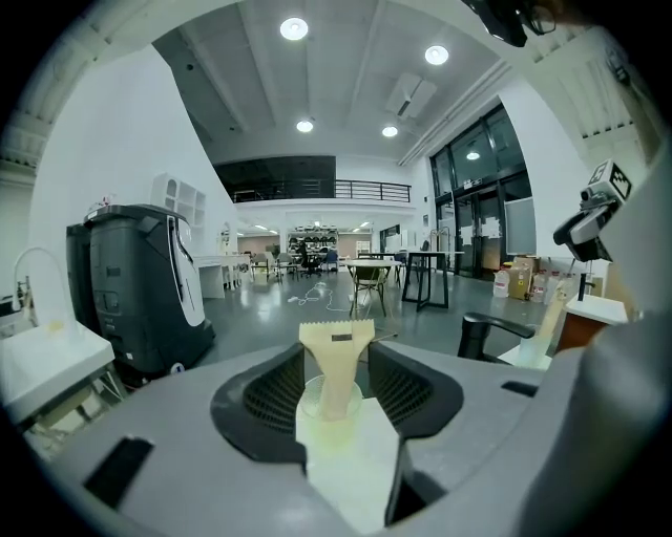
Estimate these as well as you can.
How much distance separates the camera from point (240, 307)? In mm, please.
2058 millimeters
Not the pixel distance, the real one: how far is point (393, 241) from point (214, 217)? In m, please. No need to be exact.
6.96 meters
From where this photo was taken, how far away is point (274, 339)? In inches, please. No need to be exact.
51 inches
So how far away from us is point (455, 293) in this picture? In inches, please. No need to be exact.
101 inches
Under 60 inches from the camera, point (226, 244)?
no
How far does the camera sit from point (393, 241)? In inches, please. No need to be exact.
288 inches
